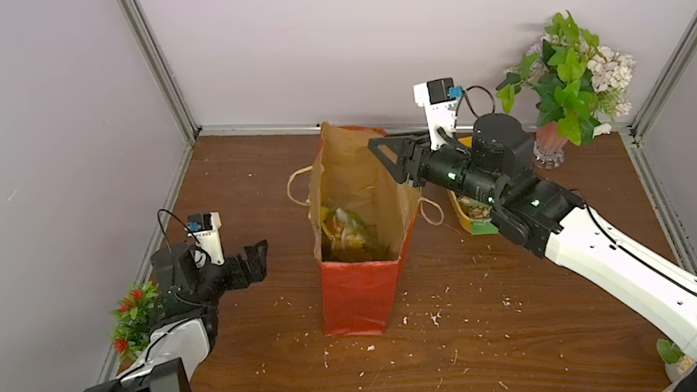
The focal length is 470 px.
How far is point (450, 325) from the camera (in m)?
0.901
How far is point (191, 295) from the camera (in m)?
0.695
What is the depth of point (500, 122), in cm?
55.9
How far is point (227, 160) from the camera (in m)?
1.188
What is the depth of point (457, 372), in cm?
85.1
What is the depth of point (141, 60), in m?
1.064
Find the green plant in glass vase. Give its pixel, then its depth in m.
(569, 72), 0.888 m
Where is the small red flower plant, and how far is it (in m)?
(139, 310), 0.757 m
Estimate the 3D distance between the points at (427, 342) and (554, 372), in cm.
23.1
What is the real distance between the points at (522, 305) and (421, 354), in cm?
22.5
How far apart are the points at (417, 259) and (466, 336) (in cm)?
18.7
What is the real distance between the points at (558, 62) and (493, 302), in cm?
47.9
